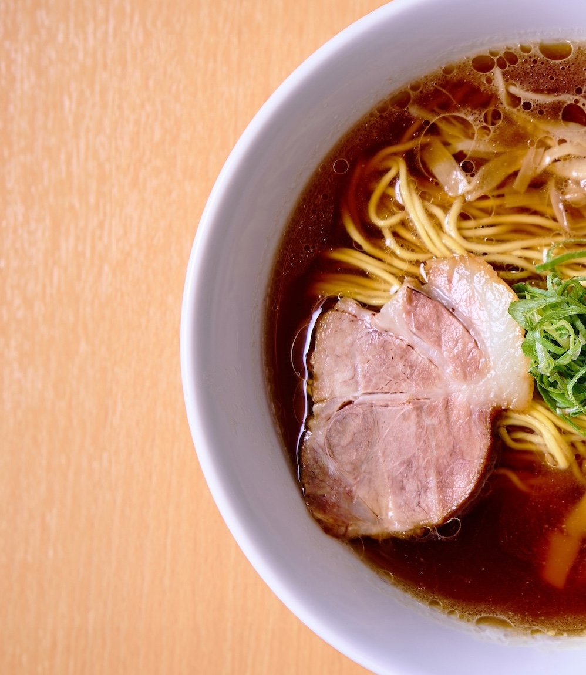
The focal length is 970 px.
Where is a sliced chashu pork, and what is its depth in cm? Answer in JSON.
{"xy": [409, 400], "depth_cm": 27.6}
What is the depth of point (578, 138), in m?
0.277
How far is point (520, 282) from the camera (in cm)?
27.7
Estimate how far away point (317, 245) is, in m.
0.284
